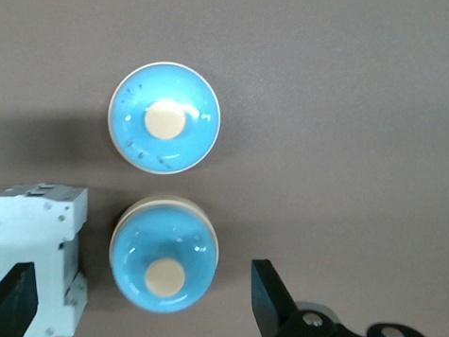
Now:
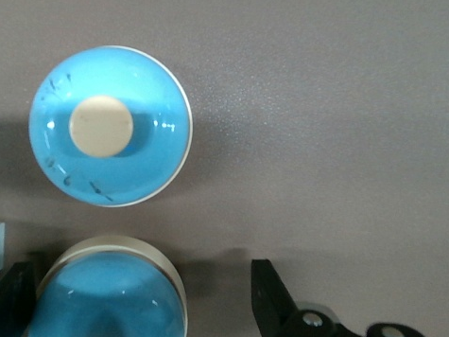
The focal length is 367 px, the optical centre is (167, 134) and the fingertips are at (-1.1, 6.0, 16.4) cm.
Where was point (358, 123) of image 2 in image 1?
[338, 111]
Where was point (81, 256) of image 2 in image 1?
[146, 207]
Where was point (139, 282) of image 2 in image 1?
[187, 224]
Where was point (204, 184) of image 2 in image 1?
[228, 157]
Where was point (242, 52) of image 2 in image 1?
[253, 62]
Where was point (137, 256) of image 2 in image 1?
[183, 207]
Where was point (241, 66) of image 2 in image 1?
[253, 72]
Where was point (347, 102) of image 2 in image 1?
[329, 96]
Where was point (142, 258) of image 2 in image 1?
[187, 209]
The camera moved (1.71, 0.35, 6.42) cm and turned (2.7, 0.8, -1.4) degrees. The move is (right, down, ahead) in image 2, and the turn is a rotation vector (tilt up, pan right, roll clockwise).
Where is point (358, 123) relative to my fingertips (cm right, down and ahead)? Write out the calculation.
Match in image 1: (338, 111)
Lens distortion: small
With the camera's turn undone = (338, 111) rotated by (-2.7, -0.8, 1.4) degrees = (332, 133)
Disparity in x = 332 - 358 = -26 px
Pixels from centre = 332 - 167 = 165 px
Depth = (focal length * move right - pixels from centre * move ahead) / disparity = (367 * 1.71 - 165 * 6.42) / (-26) = (627.57 - 1059.3) / (-26) = -431.73 / (-26) = 16.6 cm
Right of the camera = (x - centre x) * depth / focal length = (358 - 167) * 16.6 / 367 = 8.6 cm
Down from the camera = (y - centre y) * depth / focal length = (123 - 134) * 16.6 / 367 = -0.5 cm
From the fingertips = (right, down, depth) - fingertips = (8.6, -0.5, 16.6) - (-1.1, 6.0, 16.4) = (9.7, -6.5, 0.2) cm
Is that point where the fingertips would close? no
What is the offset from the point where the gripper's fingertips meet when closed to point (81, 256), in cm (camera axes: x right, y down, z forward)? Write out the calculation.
Match in image 1: (146, 207)
Lens distortion: small
With the camera's turn undone = (146, 207) rotated by (-2.7, -0.8, 1.4) degrees = (139, 225)
Disparity in x = 139 - 81 = 58 px
Pixels from centre = 139 - 167 = -28 px
Depth = (focal length * move right - pixels from centre * move ahead) / disparity = (367 * 1.71 - (-28) * 6.42) / 58 = (627.57 - (-179.76)) / 58 = 807.33 / 58 = 13.9 cm
Right of the camera = (x - centre x) * depth / focal length = (81 - 167) * 13.9 / 367 = -3.3 cm
Down from the camera = (y - centre y) * depth / focal length = (256 - 134) * 13.9 / 367 = 4.6 cm
From the fingertips = (right, down, depth) - fingertips = (-3.3, 4.6, 13.9) - (-1.1, 6.0, 16.4) = (-2.2, -1.4, -2.5) cm
Is that point where the fingertips would close? maybe
